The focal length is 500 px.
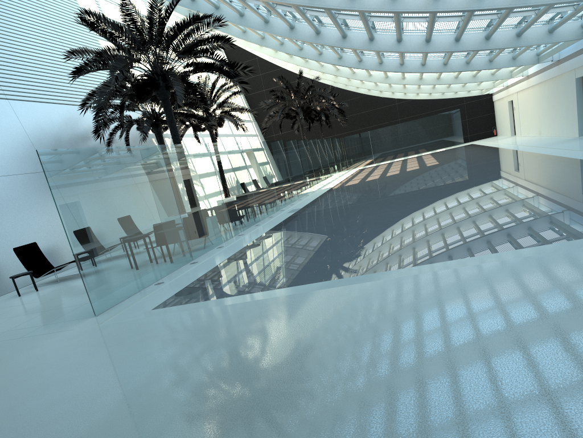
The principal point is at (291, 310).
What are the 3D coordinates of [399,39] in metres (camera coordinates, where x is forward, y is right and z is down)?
(16.56, 3.60, -9.07)

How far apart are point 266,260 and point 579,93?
57.7 feet

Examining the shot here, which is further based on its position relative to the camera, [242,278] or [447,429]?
[242,278]

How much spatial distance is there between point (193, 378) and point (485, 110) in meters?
41.5

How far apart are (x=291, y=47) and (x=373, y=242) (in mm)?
18348

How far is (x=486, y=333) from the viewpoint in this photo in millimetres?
3996

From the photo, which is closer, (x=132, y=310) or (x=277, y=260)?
(x=132, y=310)

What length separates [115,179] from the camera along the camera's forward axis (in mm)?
9147

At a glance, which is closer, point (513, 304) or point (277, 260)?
point (513, 304)

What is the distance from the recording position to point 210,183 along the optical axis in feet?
43.8

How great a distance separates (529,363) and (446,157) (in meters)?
28.0

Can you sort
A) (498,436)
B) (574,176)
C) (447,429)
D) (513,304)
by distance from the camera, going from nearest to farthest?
(498,436) < (447,429) < (513,304) < (574,176)

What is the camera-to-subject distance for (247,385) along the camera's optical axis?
4091 millimetres

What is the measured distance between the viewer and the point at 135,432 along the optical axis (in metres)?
3.74

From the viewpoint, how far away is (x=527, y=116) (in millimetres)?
28707

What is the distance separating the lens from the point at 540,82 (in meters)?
25.0

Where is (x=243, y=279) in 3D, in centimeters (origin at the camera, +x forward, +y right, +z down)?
(844, -81, -54)

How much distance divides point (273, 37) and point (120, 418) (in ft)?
72.3

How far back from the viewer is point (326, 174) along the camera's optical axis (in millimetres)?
30874

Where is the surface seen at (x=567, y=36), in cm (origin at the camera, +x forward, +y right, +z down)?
(1599, 889, -886)

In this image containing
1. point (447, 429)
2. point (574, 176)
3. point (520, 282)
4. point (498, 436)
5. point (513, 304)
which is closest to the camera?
point (498, 436)

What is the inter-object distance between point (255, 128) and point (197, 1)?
24.4 metres

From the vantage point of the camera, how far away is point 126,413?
4.10 metres
